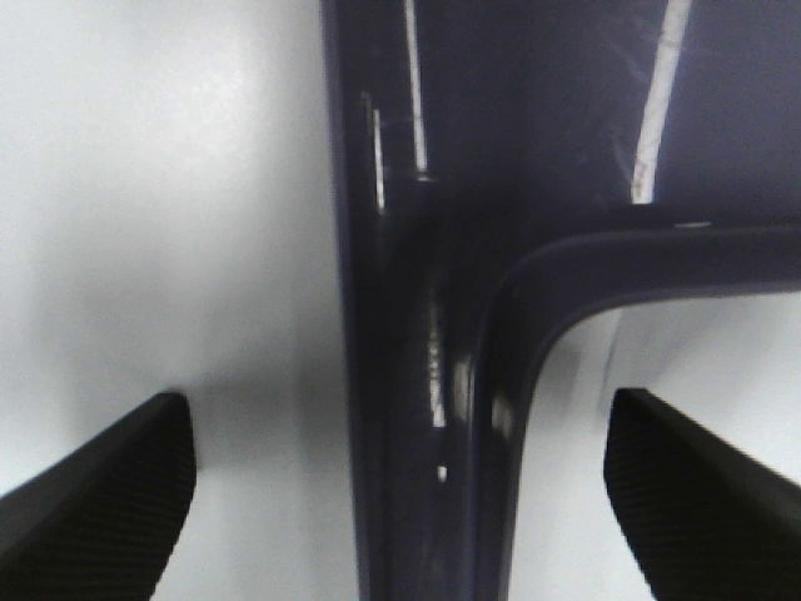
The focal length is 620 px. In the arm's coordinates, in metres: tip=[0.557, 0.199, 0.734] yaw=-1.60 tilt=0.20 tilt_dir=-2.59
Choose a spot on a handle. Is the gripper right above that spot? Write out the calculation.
Handle: pixel (412, 374)
Going straight down, the gripper lands at: (394, 414)
Error right in the image ≈ 0.004 m
Error up in the image ≈ 0.009 m
Image right, in the arm's axes = (cos(yaw), sin(yaw)) = (cos(-1.60), sin(-1.60)) = (-0.029, -1.000)
Image up, in the arm's axes = (-sin(yaw), cos(yaw)) = (1.000, -0.029)
Move = error right × image right + error up × image up = 0.004 × (-0.029, -1.000) + 0.009 × (1.000, -0.029) = (0.009, -0.004) m
New position = tip + move = (0.557, 0.199) + (0.009, -0.004) = (0.566, 0.195) m
Length of the move = √(0.009² + (-0.004)²) = 0.010 m
Lined up (within 0.02 m)? 0.010 < 0.02, so yes
